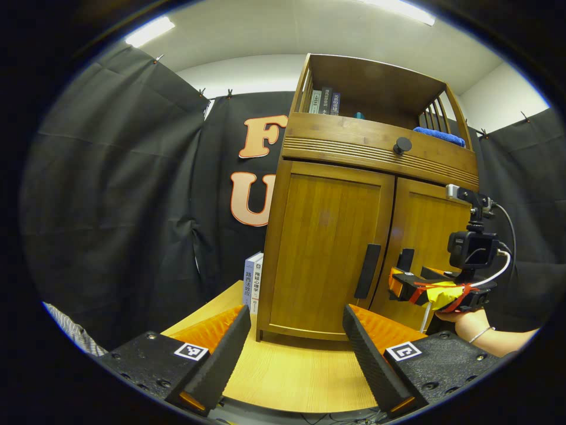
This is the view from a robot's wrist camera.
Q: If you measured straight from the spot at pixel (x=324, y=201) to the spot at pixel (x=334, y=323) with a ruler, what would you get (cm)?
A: Around 37 centimeters.
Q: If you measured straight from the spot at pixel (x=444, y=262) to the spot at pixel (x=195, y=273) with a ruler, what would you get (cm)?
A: Around 132 centimeters.
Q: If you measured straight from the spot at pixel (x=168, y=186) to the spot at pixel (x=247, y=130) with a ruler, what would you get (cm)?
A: Around 64 centimeters.
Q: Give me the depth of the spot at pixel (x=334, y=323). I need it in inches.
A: The depth is 16 inches.
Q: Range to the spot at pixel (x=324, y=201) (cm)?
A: Close to 41 centimeters.
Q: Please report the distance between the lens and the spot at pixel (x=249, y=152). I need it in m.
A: Approximately 1.11 meters.
